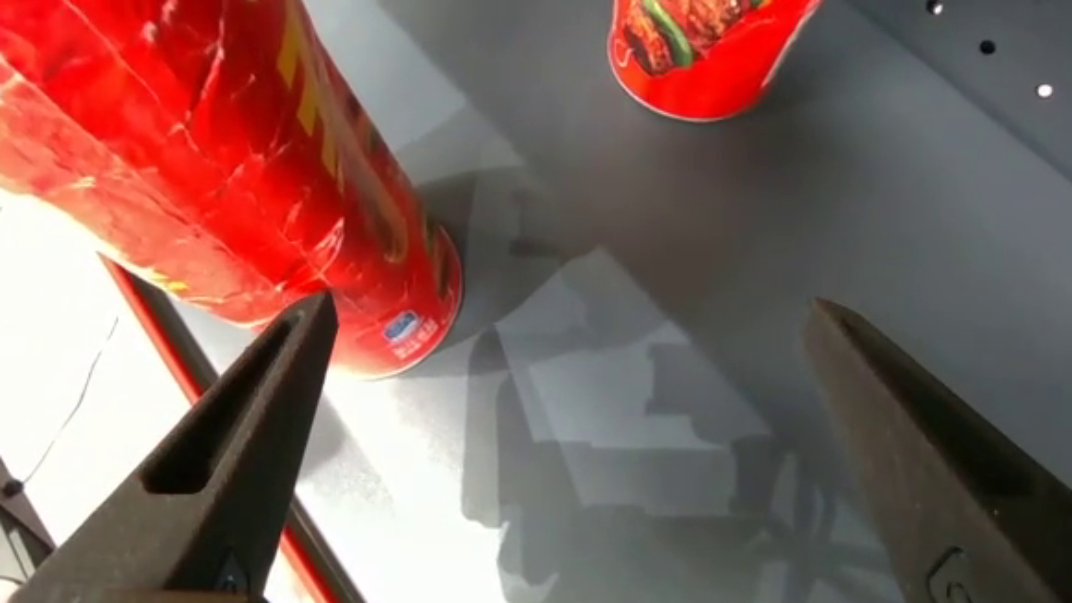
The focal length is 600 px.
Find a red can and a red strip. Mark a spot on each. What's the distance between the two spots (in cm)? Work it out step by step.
Red can: pixel (698, 48), depth ≈ 20.3 cm
Red strip: pixel (329, 602), depth ≈ 20.4 cm
Difference in the image plane ≈ 22.6 cm
Depth difference = 20.4 - 20.3 = 0.1 cm
Straight-line distance = √(difference in the image plane² + depth difference²) = √(22.6² + 0.1²) = 22.6 cm
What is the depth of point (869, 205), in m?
0.238
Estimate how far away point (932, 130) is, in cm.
24.6
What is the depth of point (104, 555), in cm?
6.5
